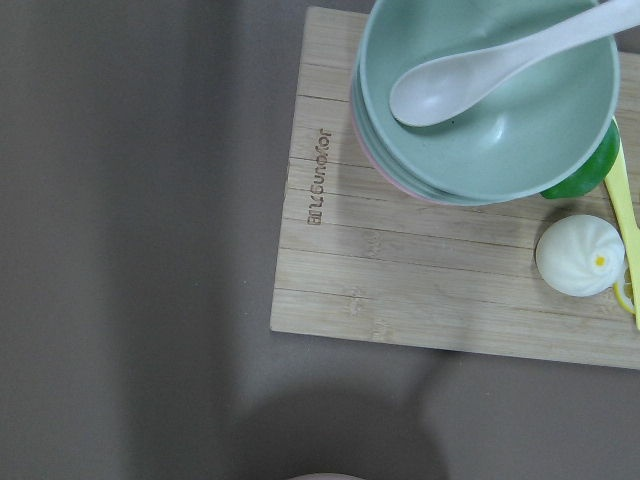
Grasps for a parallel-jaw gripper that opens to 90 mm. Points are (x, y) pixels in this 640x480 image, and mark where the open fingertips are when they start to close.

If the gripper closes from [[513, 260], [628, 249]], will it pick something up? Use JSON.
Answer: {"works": true}

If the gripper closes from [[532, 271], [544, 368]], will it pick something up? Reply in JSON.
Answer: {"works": false, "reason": "slips"}

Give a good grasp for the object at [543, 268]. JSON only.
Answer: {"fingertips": [[556, 305], [585, 200]]}

